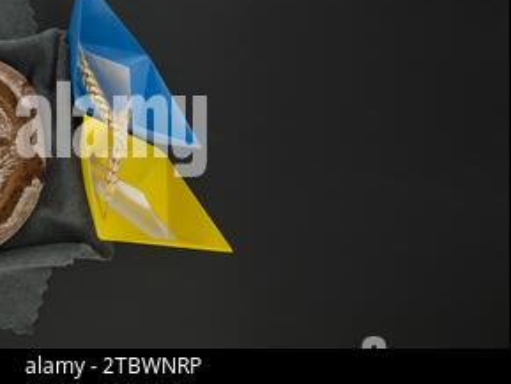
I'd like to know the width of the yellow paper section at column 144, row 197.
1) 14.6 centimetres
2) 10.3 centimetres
2) 10.3 centimetres

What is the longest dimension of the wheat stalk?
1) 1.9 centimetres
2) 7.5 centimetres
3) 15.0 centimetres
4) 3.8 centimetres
3) 15.0 centimetres

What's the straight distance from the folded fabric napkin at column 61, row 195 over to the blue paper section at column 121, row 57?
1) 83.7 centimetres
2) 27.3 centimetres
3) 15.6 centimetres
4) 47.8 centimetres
3) 15.6 centimetres

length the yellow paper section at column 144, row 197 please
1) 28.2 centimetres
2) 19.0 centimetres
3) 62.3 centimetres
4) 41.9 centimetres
2) 19.0 centimetres

